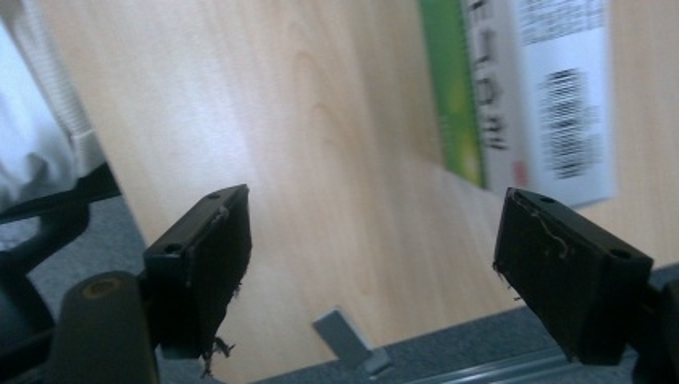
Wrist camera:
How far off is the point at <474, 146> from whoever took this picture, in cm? 16.3
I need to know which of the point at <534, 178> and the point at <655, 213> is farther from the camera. point at <655, 213>
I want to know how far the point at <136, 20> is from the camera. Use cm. 18.4
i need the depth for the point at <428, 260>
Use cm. 22.9
